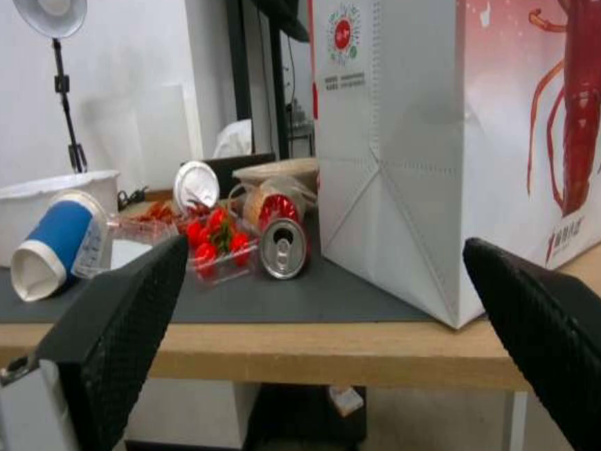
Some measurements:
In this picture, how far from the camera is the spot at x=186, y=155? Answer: The spot at x=186, y=155 sits about 89.7 cm away.
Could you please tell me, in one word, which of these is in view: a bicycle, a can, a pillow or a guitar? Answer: Can.
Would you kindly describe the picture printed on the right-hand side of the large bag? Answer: It shows a red crayfish or lobster with long feelers on a pinkish background.
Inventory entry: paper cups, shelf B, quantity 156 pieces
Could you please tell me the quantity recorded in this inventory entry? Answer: The recorded quantity is 156 pieces.
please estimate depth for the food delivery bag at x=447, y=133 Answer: The depth is 23.2 cm.
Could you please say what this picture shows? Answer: It shows a cluttered table with a large printed bag, a paper cup, drink cans, food containers and small red items in a clear tray, seen between two dark gripper fingers.
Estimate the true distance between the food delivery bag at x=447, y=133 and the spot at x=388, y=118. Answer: Just about 6.5 cm.
